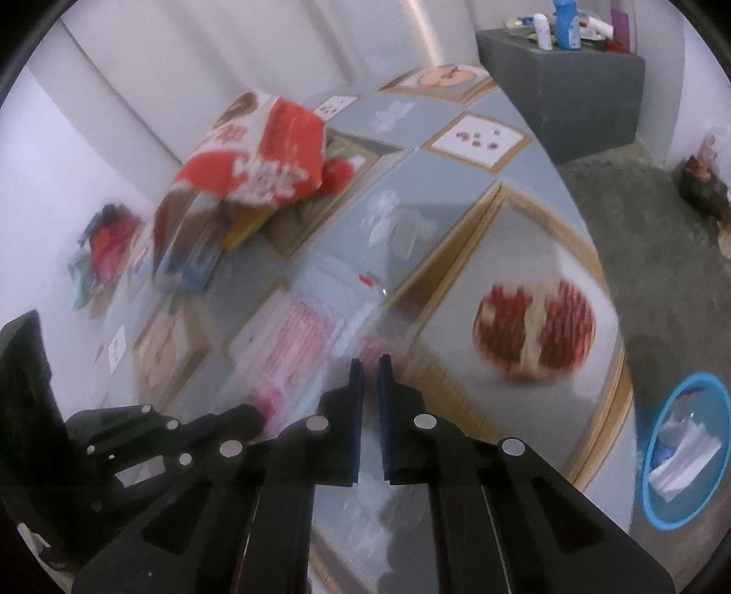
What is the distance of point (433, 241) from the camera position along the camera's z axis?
0.137 metres

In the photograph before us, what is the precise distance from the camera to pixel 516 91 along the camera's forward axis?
0.496 metres

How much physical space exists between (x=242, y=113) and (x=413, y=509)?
0.775 ft

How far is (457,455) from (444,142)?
18.6 centimetres

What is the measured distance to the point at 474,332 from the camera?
0.111 meters

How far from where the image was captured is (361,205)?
0.167m

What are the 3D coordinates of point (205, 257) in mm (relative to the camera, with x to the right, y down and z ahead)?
(-128, -33, 184)

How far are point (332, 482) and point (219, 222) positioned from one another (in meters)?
0.201

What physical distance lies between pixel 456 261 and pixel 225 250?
0.580 feet

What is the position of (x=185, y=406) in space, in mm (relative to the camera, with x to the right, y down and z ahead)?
(-129, 72, 150)

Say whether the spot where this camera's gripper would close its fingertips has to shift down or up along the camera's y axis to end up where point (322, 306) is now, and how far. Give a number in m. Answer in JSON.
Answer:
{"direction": "up", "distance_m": 0.034}

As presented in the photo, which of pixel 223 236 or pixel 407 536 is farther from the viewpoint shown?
pixel 223 236

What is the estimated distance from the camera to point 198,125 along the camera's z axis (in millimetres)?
727

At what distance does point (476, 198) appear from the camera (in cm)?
14.0

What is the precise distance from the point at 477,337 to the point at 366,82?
32.5 centimetres

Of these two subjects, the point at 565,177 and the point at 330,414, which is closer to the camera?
the point at 330,414

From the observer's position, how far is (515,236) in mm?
122

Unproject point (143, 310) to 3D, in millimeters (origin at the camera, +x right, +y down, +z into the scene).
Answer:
(-251, 11, 229)

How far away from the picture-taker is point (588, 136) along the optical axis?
513 millimetres

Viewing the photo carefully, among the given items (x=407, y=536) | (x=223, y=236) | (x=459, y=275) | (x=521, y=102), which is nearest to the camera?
(x=407, y=536)

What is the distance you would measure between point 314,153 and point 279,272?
0.086m

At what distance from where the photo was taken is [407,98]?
0.214 m

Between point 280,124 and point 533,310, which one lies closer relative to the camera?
point 533,310

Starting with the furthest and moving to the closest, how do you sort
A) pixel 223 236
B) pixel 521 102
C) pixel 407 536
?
1. pixel 521 102
2. pixel 223 236
3. pixel 407 536

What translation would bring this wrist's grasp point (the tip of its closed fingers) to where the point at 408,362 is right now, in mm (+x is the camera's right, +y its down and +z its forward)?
(13, -11, -14)

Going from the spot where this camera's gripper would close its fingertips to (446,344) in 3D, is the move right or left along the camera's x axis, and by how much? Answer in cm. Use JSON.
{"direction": "right", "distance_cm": 2.9}

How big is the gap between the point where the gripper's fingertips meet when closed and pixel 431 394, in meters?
0.032
